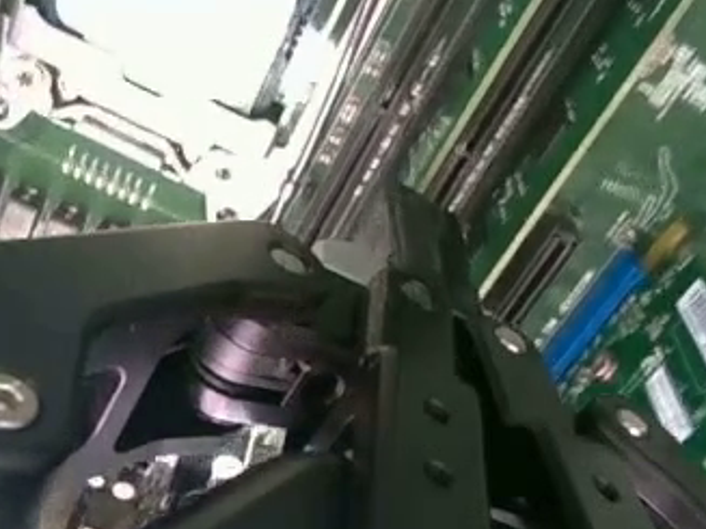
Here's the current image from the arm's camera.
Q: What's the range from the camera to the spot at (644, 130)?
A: 7.2in
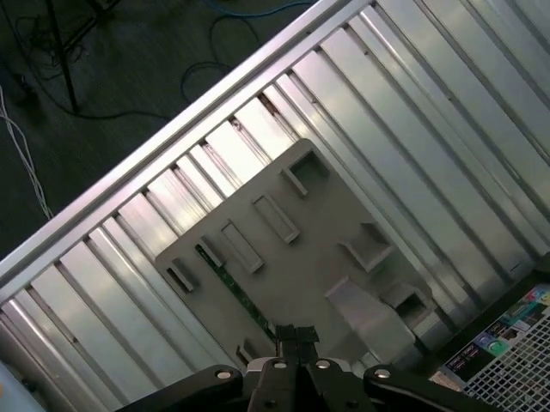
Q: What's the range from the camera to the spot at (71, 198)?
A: 46.3in
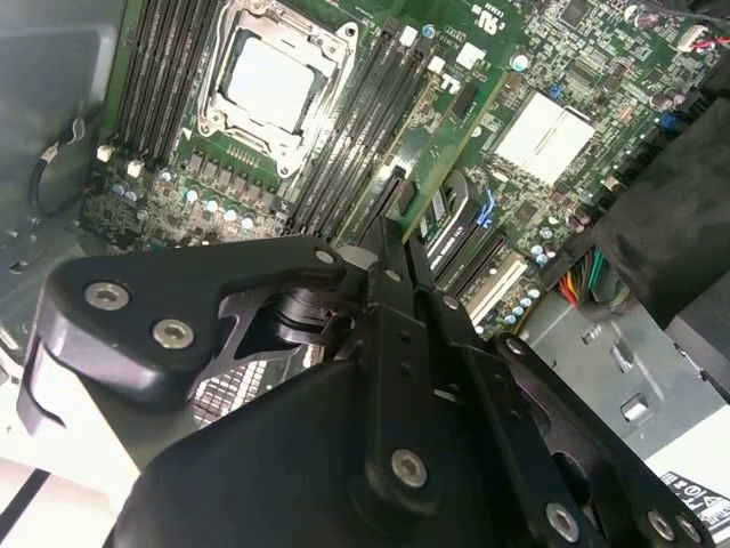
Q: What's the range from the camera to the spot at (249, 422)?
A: 2.7in
